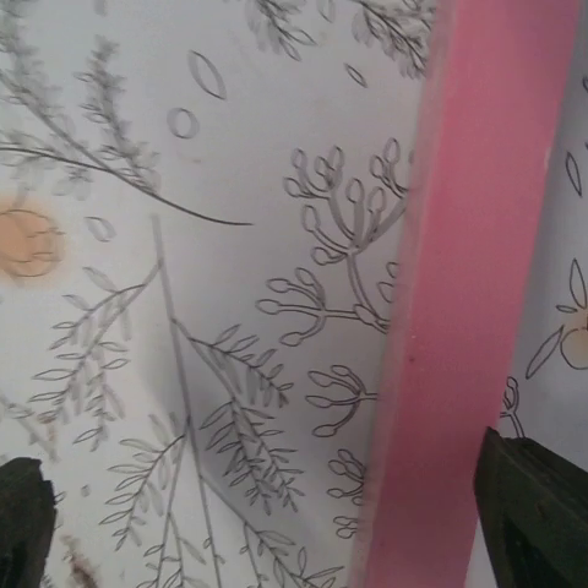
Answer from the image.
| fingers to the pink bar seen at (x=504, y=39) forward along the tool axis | 2.9 cm |
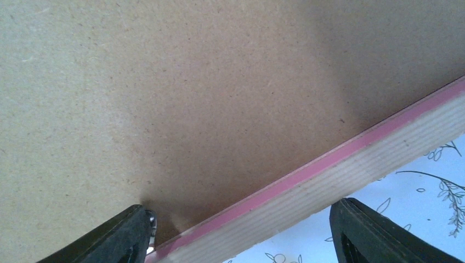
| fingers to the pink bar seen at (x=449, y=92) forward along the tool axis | 1.9 cm |
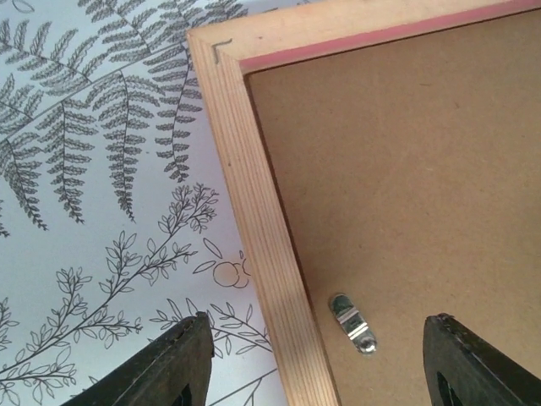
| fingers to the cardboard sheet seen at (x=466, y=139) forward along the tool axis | 7.0 cm |
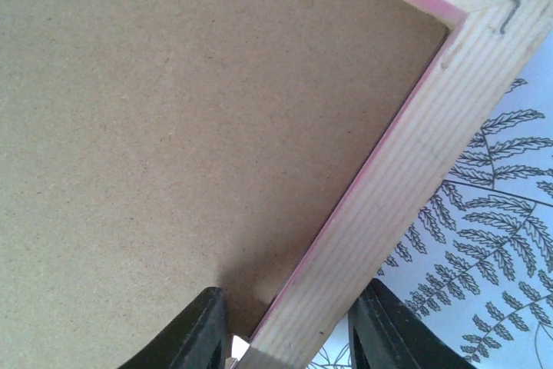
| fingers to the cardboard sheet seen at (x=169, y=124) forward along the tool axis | 2.3 cm |
